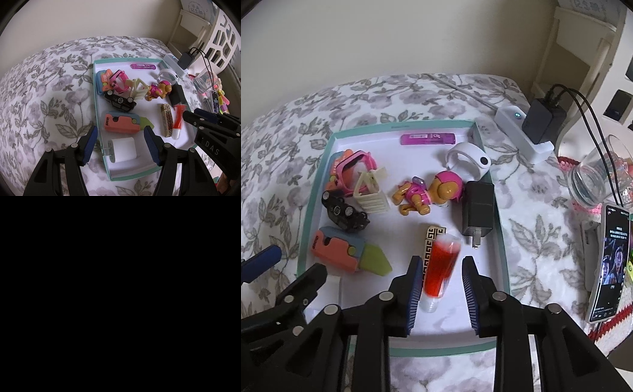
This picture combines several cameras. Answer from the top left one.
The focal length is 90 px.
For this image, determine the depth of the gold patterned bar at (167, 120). 18.8 cm
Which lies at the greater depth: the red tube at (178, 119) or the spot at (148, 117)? The spot at (148, 117)
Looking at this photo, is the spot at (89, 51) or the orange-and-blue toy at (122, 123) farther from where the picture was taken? The spot at (89, 51)
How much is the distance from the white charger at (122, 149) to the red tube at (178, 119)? 13.2 cm
